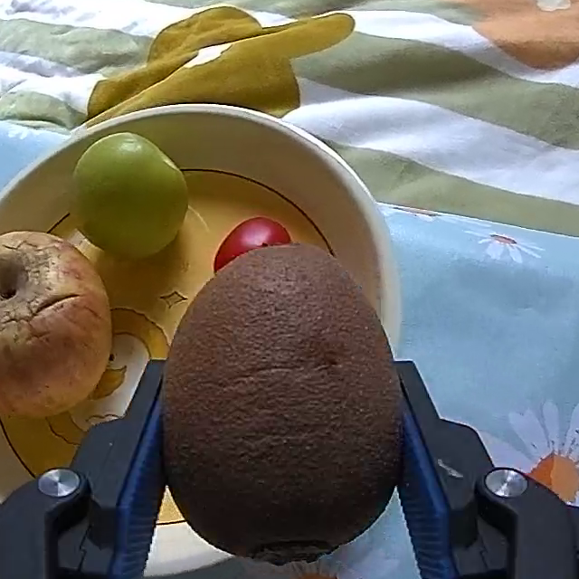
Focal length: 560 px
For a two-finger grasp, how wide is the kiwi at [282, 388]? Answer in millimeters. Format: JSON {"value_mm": 43}
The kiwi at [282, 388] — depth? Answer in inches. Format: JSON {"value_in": 3.6}
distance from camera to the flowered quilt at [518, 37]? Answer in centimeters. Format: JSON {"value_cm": 52.4}
